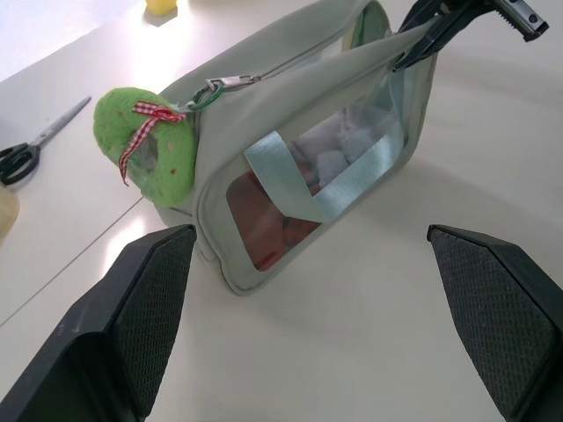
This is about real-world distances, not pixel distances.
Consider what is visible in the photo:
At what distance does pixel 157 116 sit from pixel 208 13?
534mm

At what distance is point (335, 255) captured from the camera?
29.8 cm

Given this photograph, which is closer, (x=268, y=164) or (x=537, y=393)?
(x=537, y=393)

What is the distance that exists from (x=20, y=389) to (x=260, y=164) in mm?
163

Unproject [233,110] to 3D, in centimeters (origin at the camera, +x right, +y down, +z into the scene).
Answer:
(-2.8, -6.0, 20.3)

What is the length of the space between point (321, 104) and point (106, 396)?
190mm

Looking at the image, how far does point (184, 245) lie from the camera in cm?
9.2

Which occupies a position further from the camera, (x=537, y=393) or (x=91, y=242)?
(x=91, y=242)

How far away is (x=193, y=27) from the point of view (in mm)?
596

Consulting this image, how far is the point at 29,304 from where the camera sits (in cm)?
30.8

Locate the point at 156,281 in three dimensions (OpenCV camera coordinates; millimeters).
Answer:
(-26, 15, 73)

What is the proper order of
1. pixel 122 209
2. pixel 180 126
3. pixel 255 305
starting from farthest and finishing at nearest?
1. pixel 122 209
2. pixel 255 305
3. pixel 180 126

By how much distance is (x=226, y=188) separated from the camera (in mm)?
206

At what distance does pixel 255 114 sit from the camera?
194 millimetres

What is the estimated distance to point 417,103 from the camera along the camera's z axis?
29.1cm

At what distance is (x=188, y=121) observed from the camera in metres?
0.206

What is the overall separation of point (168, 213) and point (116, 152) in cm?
4.9

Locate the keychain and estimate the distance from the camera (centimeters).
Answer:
(146, 156), 20.4 centimeters
